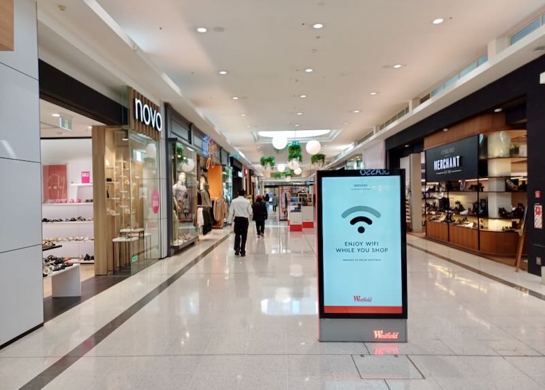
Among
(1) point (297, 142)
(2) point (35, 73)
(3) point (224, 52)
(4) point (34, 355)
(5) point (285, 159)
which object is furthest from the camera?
(5) point (285, 159)

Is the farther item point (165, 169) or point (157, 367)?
point (165, 169)

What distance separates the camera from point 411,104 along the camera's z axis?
10.8 meters

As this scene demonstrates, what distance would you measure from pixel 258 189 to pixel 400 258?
37183mm

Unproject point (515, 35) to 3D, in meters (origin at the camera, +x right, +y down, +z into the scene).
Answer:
(4.22, -2.76, 6.16)

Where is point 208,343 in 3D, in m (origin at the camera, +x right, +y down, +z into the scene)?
(-0.61, 1.42, 3.39)

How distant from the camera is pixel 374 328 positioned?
332 cm

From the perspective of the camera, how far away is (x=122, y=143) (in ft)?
22.6

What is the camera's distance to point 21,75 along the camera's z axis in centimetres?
363

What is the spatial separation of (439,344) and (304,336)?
1.26 meters

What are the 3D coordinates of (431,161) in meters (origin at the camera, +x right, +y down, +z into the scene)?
(4.80, -1.00, 10.68)

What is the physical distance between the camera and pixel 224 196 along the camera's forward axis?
16812 millimetres

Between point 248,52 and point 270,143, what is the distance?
1219 cm

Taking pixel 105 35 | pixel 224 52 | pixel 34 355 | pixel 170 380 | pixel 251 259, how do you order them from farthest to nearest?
pixel 251 259
pixel 224 52
pixel 105 35
pixel 34 355
pixel 170 380

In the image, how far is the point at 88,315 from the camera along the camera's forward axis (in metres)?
4.35

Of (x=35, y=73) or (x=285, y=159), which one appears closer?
(x=35, y=73)

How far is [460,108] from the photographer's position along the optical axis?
8422 mm

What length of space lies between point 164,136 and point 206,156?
465 cm

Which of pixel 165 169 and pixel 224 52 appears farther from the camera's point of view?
pixel 165 169

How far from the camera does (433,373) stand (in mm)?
2760

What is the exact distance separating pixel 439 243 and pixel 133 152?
330 inches

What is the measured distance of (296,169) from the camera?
1972 cm

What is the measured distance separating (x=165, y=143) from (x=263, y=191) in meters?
39.0
